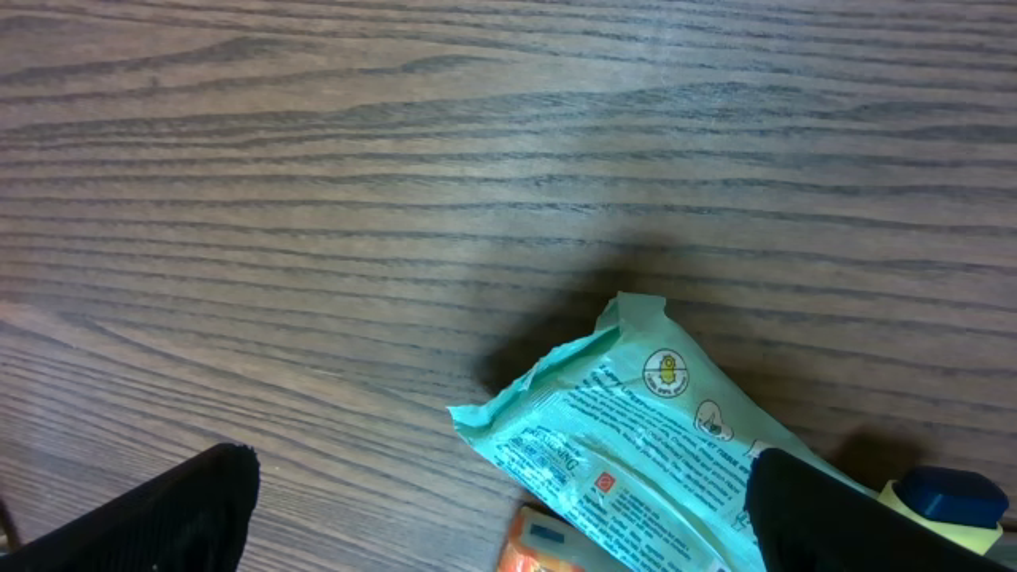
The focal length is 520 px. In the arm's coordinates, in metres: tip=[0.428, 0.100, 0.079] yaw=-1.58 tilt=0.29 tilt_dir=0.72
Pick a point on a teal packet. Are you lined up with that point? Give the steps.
Teal packet: pixel (626, 431)
Spot straight below the gripper: (543, 363)
Gap right in the picture ≈ 0.024 m
Gap up in the picture ≈ -0.018 m
Picture right, in the arm's axes = (cos(yaw), sin(yaw)) = (cos(-1.58), sin(-1.58)) = (-0.009, -1.000)
Picture up, in the arm's axes = (-sin(yaw), cos(yaw)) = (1.000, -0.009)
Move = gap right × picture right + gap up × picture up = 0.024 × (-0.009, -1.000) + (-0.018) × (1.000, -0.009) = (-0.018, -0.024) m
Goal = tip + move = (0.428, 0.100) + (-0.018, -0.024) = (0.410, 0.076) m
Distance to move = √((-0.018)² + (-0.024)²) = 0.030 m
Lined up (within 0.02 m)? 0.030 ≥ 0.02, so no
